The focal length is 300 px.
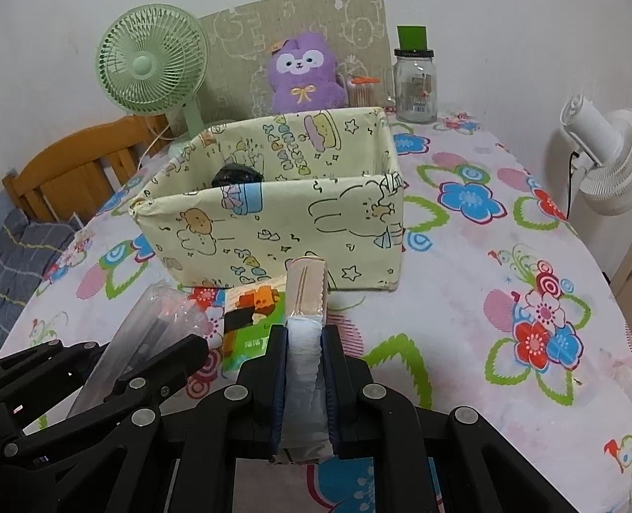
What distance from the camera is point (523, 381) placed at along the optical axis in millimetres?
151

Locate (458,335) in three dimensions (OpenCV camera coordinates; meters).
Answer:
(0.100, 0.055, 0.187)

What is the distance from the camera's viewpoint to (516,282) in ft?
0.69

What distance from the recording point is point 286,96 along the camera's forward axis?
0.49 metres

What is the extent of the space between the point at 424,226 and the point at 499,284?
95 millimetres

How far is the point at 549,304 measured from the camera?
0.19 meters

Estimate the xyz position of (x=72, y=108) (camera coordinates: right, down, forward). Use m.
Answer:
(-0.724, -0.451, 0.586)

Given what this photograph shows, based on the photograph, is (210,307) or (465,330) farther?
(210,307)

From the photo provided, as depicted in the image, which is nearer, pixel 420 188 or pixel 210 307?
pixel 210 307

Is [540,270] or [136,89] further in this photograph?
[136,89]

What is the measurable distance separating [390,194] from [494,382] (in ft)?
0.45

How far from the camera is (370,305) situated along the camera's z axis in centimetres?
21.9

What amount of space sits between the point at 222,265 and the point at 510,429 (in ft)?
0.77

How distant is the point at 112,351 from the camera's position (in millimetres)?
107

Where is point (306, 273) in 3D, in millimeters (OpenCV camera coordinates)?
(-4, 8, 136)

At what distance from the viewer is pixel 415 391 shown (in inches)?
6.48

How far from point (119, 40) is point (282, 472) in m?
0.61

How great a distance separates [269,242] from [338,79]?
461mm

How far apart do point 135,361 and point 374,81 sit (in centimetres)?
54.8

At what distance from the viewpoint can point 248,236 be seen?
201 mm

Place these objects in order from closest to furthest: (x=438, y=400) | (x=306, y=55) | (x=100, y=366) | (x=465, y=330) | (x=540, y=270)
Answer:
(x=100, y=366) → (x=438, y=400) → (x=465, y=330) → (x=540, y=270) → (x=306, y=55)

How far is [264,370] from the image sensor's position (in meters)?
0.09

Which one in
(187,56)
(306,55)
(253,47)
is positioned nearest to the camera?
(187,56)
